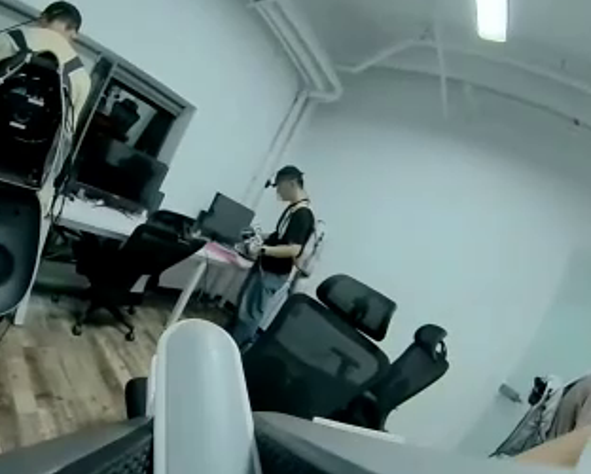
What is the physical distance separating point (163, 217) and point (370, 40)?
302.3 centimetres

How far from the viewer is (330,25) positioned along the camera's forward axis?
2937mm

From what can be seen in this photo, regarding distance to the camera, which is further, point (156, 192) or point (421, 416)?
point (421, 416)

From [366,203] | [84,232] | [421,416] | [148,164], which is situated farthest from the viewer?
[366,203]

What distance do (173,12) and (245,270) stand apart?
224.1 cm

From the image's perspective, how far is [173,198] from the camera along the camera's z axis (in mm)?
2427

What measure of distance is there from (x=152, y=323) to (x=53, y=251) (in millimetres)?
1115

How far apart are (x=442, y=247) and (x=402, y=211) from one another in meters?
0.504

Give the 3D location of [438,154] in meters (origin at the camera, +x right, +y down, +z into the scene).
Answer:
(1.435, -0.824, 2.878)

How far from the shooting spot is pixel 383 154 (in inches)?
122.54

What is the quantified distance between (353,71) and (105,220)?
9.326 feet

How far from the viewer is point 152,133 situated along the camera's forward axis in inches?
89.36

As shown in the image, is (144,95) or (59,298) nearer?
(59,298)

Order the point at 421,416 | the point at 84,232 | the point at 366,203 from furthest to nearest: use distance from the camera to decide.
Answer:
the point at 366,203, the point at 421,416, the point at 84,232

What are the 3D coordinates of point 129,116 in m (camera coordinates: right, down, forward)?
(-1.296, -1.049, 2.039)

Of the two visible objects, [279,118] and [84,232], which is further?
[279,118]

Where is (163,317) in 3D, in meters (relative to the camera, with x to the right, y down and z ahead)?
(-1.174, 0.728, 2.326)

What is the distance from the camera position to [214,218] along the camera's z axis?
8.697ft

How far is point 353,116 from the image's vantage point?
3.367 metres

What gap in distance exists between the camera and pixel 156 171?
195.5 centimetres

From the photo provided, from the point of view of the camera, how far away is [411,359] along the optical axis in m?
1.771

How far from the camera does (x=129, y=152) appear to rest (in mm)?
1718

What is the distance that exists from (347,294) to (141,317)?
69.01 inches
